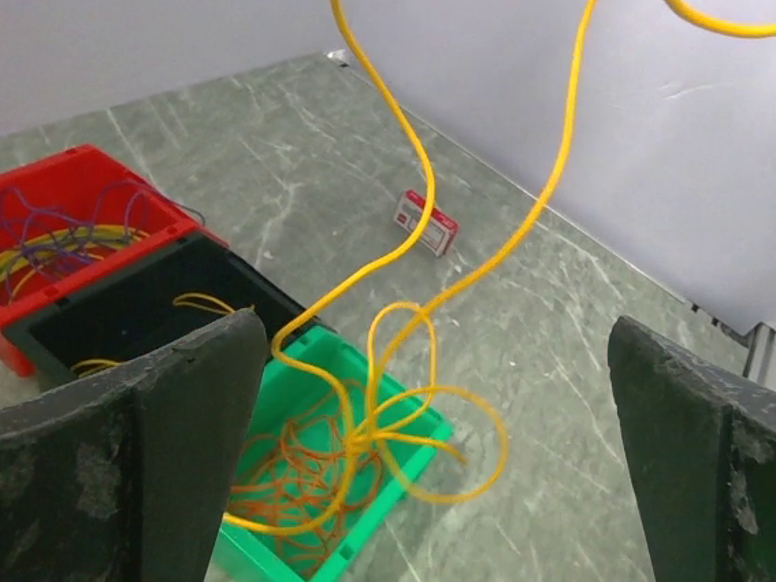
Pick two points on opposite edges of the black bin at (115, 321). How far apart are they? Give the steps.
Actual size ≈ 17.4 cm
Opposite edges: (6, 337), (263, 278)
Size in the image = √((263 - 6)² + (337 - 278)²) = 264 px
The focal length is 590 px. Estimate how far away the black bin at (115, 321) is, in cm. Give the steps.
Depth = focal length · actual size / size in the image = 590 · 17.4 / 264 = 38.9 cm
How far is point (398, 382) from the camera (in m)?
0.460
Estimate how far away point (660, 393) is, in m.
0.113
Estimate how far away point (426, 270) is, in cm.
61.2
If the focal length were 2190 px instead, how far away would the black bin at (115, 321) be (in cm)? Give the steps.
Depth = focal length · actual size / size in the image = 2190 · 17.4 / 264 = 144.3 cm
